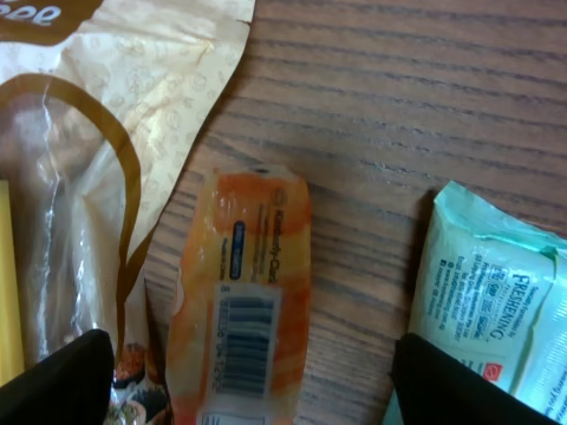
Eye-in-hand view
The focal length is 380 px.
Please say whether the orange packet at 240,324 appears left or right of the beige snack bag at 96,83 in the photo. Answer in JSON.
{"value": "right"}

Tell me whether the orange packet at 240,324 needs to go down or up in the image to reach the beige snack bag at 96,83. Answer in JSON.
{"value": "up"}

